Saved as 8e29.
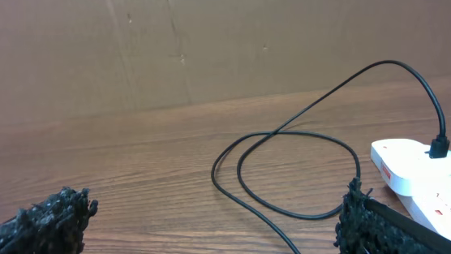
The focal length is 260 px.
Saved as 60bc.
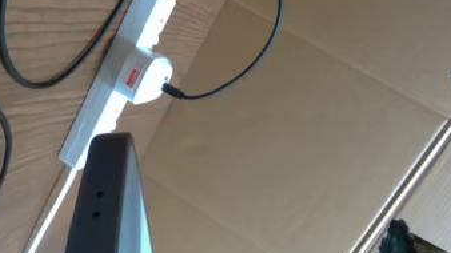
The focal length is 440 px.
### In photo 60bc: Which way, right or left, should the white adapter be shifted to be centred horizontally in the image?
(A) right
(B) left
A

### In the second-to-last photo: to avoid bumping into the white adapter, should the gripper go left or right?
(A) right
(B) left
B

